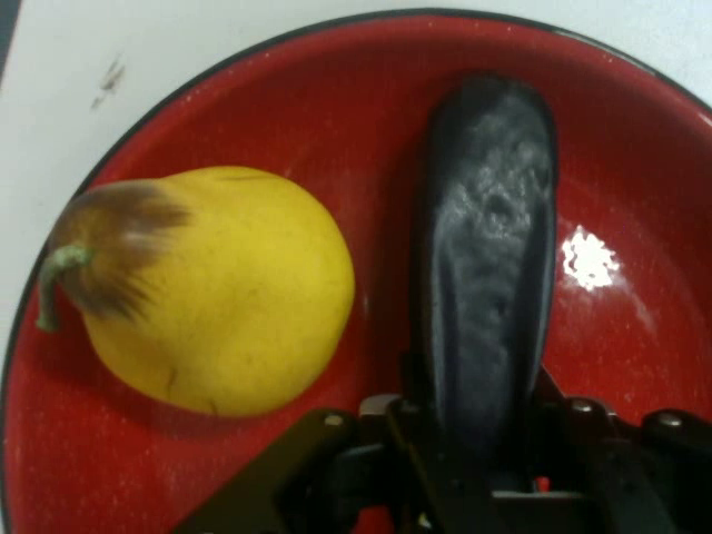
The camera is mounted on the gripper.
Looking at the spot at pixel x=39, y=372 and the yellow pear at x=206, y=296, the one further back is the spot at pixel x=39, y=372.
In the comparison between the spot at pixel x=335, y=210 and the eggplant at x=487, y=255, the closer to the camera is the eggplant at x=487, y=255.
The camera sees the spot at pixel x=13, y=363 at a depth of 8 in.
